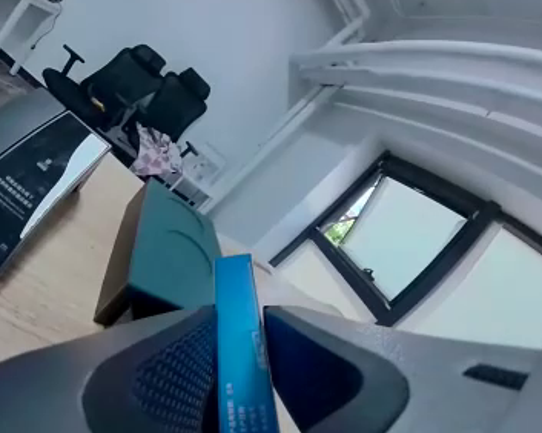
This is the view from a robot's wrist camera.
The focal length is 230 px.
The depth of the spot at pixel (x=292, y=224) exceeds that of the spot at pixel (x=66, y=246) by 164 centimeters.
Seen from the camera, of the spot at pixel (x=438, y=289) and the spot at pixel (x=295, y=115) the further one is the spot at pixel (x=295, y=115).
In camera coordinates, the spot at pixel (x=297, y=132) has a depth of 237 centimeters.
The camera sees the spot at pixel (x=185, y=181) at a depth of 235 centimeters.
The segment joining the spot at pixel (x=295, y=115) and the spot at pixel (x=185, y=181) has a length of 133 centimeters.
The spot at pixel (x=297, y=132) lies at a distance from the spot at pixel (x=438, y=289) of about 189 centimeters.
Looking through the camera, the spot at pixel (x=79, y=28) is about 122 centimeters away.
